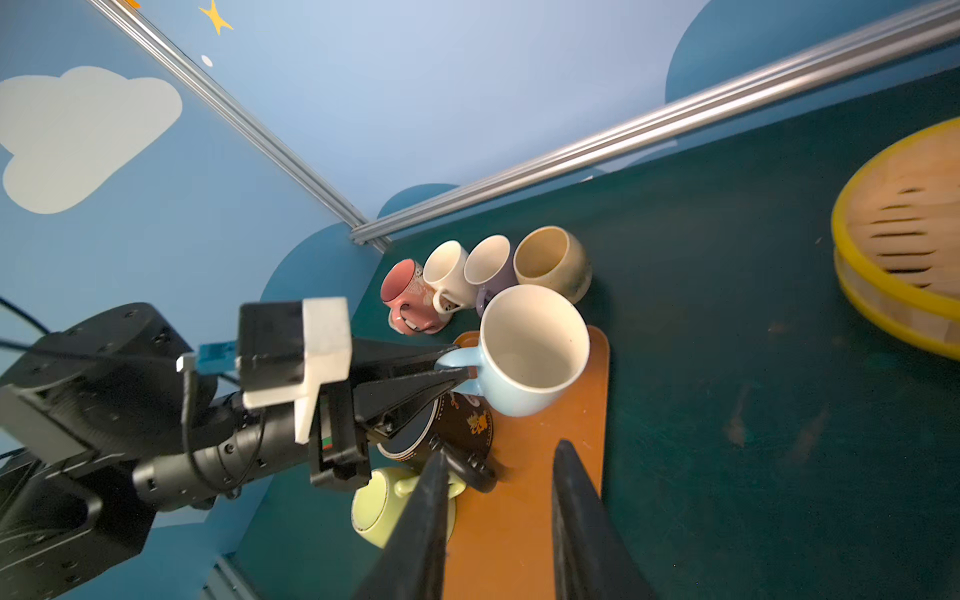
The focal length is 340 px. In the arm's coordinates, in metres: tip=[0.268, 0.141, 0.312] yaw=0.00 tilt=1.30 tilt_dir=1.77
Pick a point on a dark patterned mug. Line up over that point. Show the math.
Dark patterned mug: pixel (463, 420)
Spot straight below the gripper: (694, 577)
Gap right in the picture ≈ -0.195 m
Gap up in the picture ≈ 0.143 m
Picture right, in the arm's axes = (cos(yaw), sin(yaw)) = (cos(0.00), sin(0.00)) = (1.000, 0.000)
Picture up, in the arm's axes = (-sin(yaw), cos(yaw)) = (0.000, 1.000)
Move = gap right × picture right + gap up × picture up = -0.195 × (1.000, 0.000) + 0.143 × (0.000, 1.000) = (-0.195, 0.143) m
Target = tip + move = (0.268, 0.141) + (-0.195, 0.143) = (0.073, 0.284) m
Distance to move = √((-0.195)² + 0.143²) = 0.242 m
Lined up already (within 0.02 m)? 0.242 ≥ 0.02, so no
